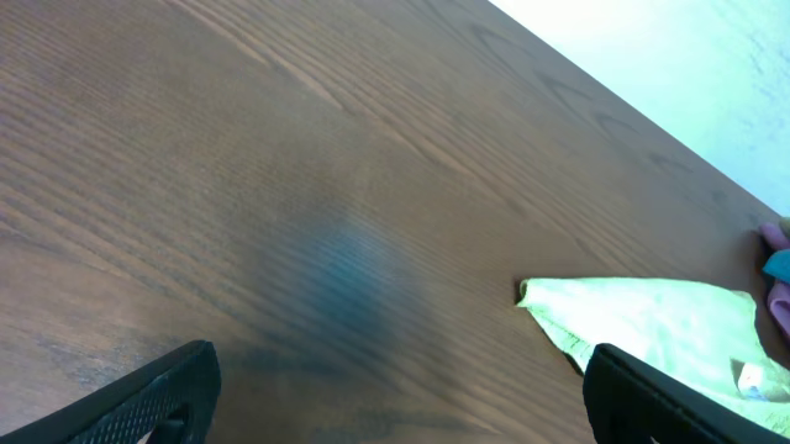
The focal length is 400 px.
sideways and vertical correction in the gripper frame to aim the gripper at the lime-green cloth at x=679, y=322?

Go 26.6 cm right and 17.7 cm down.

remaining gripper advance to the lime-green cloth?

About 22.5 cm.

